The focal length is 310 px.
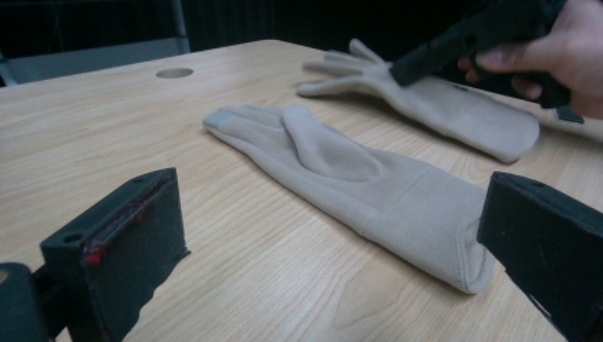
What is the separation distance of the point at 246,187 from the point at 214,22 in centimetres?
126.3

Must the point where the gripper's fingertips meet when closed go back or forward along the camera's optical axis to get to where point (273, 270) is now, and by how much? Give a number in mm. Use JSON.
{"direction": "forward", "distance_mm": 45}

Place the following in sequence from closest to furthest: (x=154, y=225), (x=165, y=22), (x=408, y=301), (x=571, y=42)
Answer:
(x=154, y=225) → (x=408, y=301) → (x=571, y=42) → (x=165, y=22)

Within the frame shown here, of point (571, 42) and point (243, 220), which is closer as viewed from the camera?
point (243, 220)

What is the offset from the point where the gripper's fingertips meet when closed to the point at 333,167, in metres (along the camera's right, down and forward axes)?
(0.014, -0.010, 0.113)

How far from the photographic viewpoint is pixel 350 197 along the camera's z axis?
0.20 m

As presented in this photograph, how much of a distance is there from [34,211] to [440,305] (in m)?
0.24

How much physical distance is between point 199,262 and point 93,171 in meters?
0.13

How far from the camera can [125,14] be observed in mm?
1182

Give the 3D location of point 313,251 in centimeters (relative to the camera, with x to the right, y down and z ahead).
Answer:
(0.7, 4.4, 17.0)

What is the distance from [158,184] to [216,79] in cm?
36.4

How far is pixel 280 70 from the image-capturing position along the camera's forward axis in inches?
17.64

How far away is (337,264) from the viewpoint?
0.16 metres

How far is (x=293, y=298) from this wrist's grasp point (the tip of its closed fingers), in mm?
63

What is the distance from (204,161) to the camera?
0.24 meters

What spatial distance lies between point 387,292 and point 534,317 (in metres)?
0.07

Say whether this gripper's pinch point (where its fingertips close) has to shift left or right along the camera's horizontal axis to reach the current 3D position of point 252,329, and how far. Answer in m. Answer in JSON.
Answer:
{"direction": "left", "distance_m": 0.031}

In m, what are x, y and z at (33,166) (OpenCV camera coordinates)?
(-0.203, -0.004, 0.232)

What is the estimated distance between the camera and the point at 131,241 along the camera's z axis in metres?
0.07

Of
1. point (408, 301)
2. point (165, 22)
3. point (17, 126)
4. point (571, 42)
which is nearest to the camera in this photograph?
point (408, 301)

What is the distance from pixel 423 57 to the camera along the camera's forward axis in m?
0.28

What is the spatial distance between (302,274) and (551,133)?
28.8 centimetres

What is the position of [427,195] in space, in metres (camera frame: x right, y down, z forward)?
(0.081, 0.016, 0.198)

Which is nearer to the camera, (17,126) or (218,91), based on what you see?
(17,126)

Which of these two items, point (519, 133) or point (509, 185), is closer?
point (509, 185)

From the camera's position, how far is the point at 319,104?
0.34 metres

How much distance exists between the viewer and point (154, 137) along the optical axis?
274 millimetres
